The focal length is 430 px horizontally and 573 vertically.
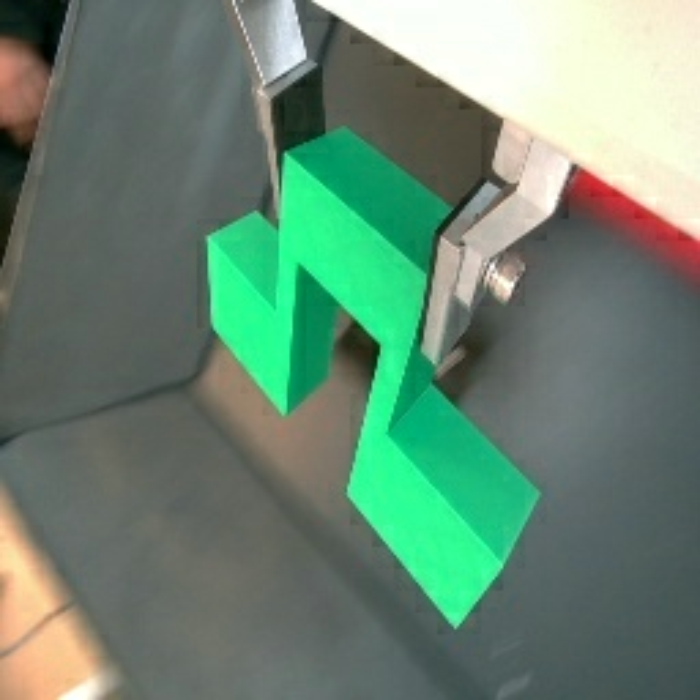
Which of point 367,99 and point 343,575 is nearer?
point 367,99

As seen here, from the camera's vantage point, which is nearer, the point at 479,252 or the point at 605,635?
the point at 479,252

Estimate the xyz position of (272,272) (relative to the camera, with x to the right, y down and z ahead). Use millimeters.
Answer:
(-33, -27, 199)

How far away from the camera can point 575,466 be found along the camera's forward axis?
374mm

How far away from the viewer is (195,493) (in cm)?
47.9

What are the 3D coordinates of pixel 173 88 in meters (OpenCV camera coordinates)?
(-0.166, -0.193, 0.418)

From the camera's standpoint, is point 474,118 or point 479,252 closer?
point 479,252

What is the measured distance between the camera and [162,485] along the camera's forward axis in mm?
480

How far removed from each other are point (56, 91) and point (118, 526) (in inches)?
12.93

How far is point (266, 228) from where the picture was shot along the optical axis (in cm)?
21.1

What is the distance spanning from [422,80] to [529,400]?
24.9cm

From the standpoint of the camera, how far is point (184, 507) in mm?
472

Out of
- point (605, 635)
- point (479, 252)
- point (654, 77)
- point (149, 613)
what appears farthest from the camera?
point (149, 613)

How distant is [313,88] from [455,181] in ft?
0.957

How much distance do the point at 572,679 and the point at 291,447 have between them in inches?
12.57

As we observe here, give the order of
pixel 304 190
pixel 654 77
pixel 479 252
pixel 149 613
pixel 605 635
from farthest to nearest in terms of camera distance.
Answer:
pixel 149 613 → pixel 605 635 → pixel 304 190 → pixel 479 252 → pixel 654 77

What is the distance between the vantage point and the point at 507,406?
0.394 metres

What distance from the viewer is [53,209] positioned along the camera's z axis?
1.381 feet

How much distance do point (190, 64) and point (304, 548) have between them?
1.287 feet

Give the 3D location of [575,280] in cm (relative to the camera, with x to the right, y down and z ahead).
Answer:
(20.2, -4.5, 36.7)

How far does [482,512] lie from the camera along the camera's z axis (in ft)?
0.488

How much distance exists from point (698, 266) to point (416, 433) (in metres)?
0.282

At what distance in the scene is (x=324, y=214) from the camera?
0.140 metres
